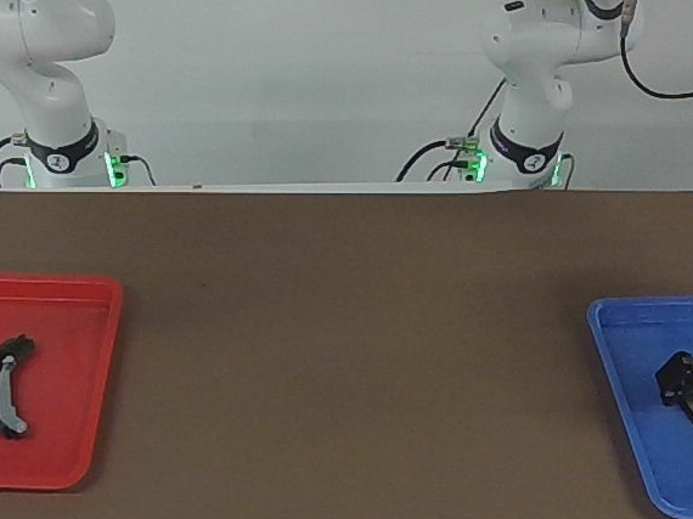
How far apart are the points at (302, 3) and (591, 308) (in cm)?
97.1
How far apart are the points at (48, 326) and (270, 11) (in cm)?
94.8
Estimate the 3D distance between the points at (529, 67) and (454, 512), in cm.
68.6
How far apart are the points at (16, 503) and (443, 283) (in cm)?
67.3
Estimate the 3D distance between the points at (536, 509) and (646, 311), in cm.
36.2
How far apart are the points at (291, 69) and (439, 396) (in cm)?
105.7
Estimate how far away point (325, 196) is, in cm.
124.6
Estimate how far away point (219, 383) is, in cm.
102.8
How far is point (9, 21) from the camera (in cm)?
107.6
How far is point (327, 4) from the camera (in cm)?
163.9
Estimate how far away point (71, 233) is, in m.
1.184
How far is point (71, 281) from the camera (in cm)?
110.7
